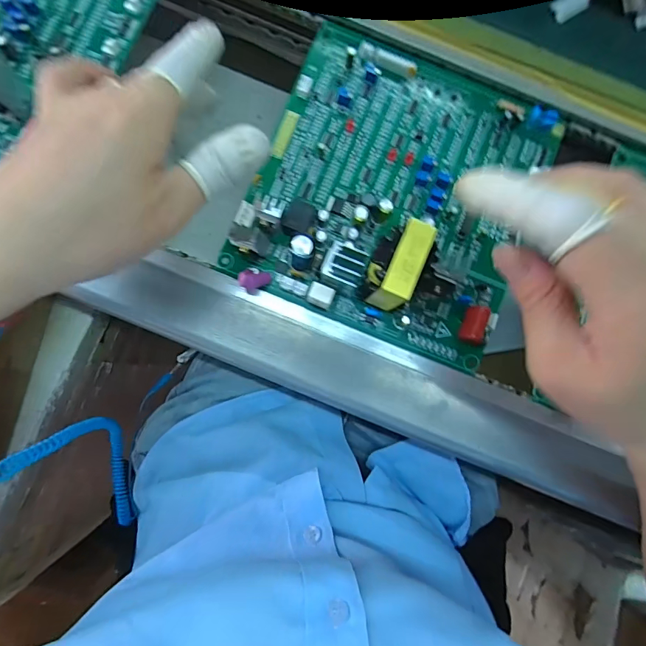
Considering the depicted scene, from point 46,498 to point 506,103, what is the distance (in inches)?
26.74

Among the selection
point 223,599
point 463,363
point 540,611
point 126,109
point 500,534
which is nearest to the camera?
point 126,109

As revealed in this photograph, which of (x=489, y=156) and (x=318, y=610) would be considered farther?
(x=489, y=156)

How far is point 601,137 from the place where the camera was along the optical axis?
283mm

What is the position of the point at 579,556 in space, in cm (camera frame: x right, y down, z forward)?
(36.0, 32.8, 57.6)

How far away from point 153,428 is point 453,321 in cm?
30.2

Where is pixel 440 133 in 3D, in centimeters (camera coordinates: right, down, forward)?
(7.9, -12.7, 27.5)

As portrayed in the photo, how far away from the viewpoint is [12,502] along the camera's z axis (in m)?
0.476

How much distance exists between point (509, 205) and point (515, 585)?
0.755m

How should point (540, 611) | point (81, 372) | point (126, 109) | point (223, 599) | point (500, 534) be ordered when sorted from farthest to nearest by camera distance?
1. point (540, 611)
2. point (81, 372)
3. point (500, 534)
4. point (223, 599)
5. point (126, 109)

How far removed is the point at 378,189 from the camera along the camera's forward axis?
0.269 m

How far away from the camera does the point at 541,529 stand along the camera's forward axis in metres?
0.676

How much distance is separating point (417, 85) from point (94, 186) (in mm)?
224

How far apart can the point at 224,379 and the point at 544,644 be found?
592 millimetres

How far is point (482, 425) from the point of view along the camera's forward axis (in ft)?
0.808

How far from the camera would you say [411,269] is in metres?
0.214

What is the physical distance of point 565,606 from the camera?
22.15 inches

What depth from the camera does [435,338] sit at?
0.261 m

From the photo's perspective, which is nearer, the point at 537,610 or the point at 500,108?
the point at 500,108

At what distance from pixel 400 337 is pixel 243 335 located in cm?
9.7

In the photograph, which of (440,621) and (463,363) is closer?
(440,621)

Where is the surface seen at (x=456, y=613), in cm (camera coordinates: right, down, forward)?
(7.1, 15.4, 21.7)

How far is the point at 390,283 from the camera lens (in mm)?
213
